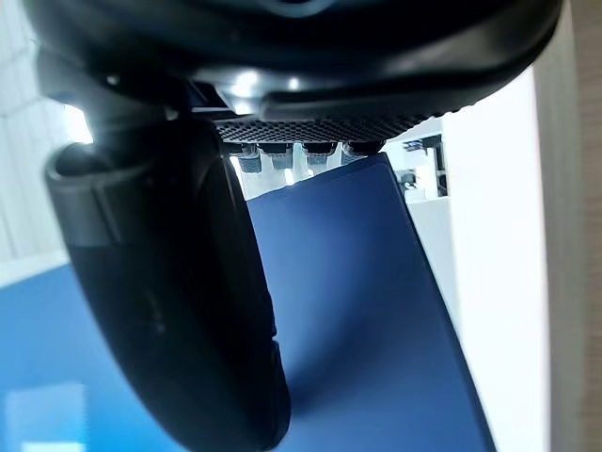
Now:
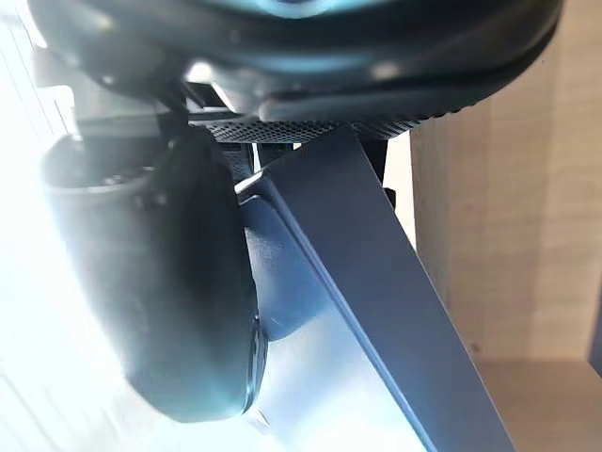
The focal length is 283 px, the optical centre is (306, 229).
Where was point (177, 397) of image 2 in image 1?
moved
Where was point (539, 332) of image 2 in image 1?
out of view
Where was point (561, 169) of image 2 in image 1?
out of view
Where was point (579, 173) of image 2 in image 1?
out of view
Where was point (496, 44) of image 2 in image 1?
on the gripper
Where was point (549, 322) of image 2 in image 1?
out of view
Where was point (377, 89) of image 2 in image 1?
on the gripper
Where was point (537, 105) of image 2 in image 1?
out of view
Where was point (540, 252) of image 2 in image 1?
out of view
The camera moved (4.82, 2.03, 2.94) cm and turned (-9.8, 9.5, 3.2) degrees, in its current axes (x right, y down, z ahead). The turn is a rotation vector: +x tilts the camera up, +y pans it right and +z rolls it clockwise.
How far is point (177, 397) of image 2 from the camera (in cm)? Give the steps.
Match in image 1: it moved, so can't triangulate
Depth ≈ 6.7 cm
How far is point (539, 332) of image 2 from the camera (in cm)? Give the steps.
Match in image 1: out of view, so can't triangulate
Depth ≈ 49.2 cm
